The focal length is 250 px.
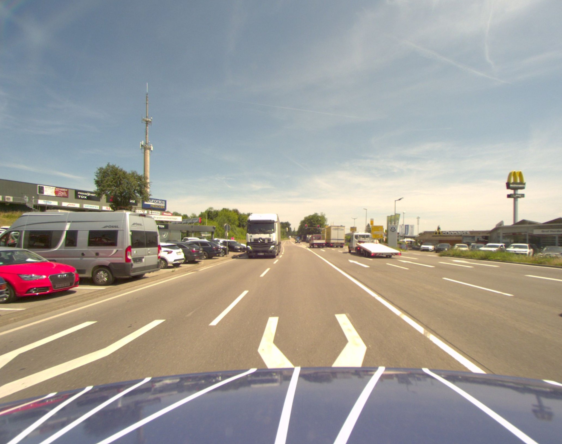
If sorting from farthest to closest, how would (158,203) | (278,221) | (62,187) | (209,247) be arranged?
(158,203) → (62,187) → (278,221) → (209,247)

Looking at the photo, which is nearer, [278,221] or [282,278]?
[282,278]

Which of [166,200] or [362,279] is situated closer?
[362,279]

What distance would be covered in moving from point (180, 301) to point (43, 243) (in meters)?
6.90

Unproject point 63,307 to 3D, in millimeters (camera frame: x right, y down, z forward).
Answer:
(-5438, 2173, 6506)

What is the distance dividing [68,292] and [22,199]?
230ft

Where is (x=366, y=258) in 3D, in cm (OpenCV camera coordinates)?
(685, 295, 1914)

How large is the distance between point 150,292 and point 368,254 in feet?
54.4

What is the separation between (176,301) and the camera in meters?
6.97

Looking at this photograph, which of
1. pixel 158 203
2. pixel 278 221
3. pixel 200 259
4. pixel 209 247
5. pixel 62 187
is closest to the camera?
pixel 200 259

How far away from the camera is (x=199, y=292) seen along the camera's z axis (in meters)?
8.21

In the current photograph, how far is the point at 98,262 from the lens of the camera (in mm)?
9139

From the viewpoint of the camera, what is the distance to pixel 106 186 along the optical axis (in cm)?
5079

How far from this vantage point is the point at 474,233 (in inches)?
1820

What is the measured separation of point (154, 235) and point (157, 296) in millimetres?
3840

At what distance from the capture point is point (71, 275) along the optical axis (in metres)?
7.89

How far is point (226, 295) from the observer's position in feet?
25.0

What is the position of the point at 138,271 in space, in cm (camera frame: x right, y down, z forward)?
(-531, 190, 966)

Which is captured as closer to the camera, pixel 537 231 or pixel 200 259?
pixel 200 259

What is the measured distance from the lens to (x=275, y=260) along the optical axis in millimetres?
19958

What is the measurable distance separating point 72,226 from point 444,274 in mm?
14629

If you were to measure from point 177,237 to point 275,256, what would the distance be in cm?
1737

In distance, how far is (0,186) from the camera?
2189 inches
